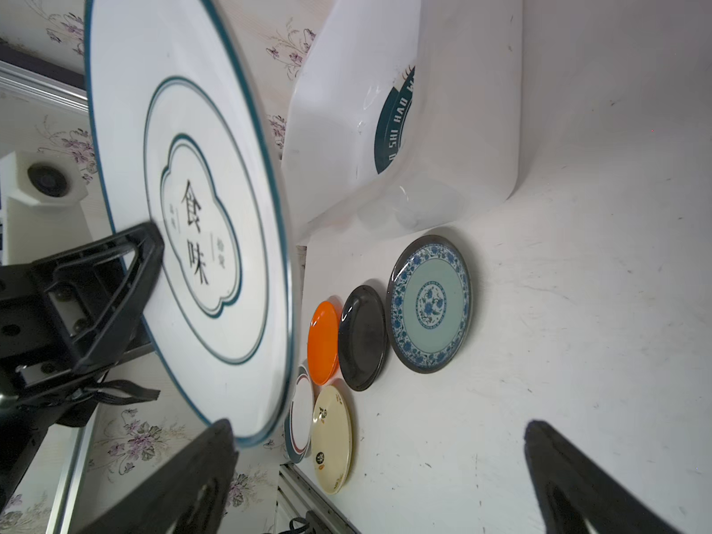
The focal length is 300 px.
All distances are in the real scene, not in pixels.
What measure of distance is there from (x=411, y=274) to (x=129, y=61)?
0.328 m

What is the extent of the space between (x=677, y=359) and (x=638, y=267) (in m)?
0.056

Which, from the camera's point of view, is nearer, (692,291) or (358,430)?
(692,291)

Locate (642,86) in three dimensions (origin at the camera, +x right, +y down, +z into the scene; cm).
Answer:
(20.8, -12.2, 20.4)

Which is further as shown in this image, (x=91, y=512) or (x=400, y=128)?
(x=91, y=512)

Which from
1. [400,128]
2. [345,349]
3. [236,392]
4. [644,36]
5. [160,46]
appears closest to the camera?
[160,46]

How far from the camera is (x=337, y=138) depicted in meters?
0.633

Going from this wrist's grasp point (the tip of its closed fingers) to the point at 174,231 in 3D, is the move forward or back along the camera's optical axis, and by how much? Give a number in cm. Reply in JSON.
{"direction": "forward", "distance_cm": 7.3}

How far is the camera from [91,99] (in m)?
0.179

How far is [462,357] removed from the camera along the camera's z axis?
1.021 feet

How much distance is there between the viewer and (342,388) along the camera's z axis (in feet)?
1.745

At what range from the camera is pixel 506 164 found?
0.265 meters

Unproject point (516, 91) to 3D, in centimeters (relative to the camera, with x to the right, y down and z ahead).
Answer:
(15.6, -15.9, 28.0)

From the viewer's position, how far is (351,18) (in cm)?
43.4

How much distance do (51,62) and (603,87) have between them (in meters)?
1.023

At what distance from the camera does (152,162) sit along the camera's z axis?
164 millimetres

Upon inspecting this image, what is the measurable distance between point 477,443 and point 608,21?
359 mm

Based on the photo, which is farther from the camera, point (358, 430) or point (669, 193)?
point (358, 430)

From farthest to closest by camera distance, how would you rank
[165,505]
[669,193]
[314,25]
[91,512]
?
[91,512] → [314,25] → [669,193] → [165,505]

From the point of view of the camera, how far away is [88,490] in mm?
608

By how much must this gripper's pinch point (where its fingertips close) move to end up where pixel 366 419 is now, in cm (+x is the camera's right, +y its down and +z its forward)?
(1.1, 16.3, 35.6)

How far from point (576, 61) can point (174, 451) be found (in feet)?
2.950

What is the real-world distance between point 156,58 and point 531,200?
28.2cm

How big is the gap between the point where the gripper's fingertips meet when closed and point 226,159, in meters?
0.098

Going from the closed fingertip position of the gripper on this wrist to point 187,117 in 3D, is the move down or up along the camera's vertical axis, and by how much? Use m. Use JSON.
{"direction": "up", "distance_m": 0.104}

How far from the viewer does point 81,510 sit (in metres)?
0.598

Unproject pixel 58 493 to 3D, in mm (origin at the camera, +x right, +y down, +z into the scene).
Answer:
(-532, 378, 574)
